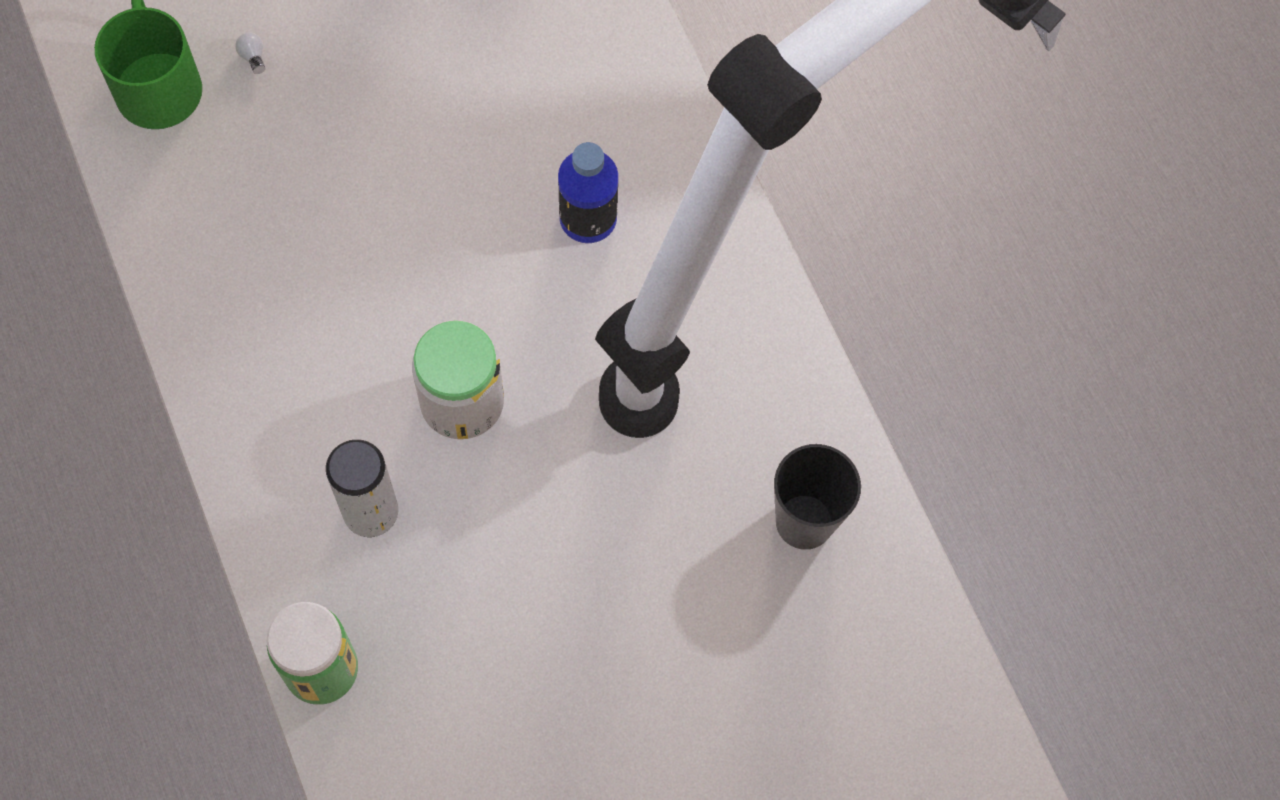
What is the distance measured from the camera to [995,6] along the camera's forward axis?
5.524 ft

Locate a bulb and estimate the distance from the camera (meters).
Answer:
(251, 51), 1.968 meters

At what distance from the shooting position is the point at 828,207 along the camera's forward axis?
2965 mm

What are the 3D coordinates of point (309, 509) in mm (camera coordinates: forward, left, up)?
(1817, 315, -104)

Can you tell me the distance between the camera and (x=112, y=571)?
2727 mm

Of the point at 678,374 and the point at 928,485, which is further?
the point at 928,485

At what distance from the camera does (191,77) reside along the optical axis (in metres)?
1.929

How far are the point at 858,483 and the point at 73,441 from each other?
1485mm

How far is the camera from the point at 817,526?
170.7cm

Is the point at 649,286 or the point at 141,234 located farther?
the point at 141,234

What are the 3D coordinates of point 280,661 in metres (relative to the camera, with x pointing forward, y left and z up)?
(1.639, 0.309, -0.225)

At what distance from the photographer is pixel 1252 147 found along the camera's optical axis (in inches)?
119.00

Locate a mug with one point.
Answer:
(148, 58)

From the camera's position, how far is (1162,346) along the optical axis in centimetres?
289.5

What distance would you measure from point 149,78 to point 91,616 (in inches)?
39.56

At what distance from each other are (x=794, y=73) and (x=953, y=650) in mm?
624

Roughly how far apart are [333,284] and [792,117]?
0.639 metres

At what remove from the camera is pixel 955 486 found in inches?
110.46

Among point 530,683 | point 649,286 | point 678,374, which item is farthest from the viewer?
point 678,374
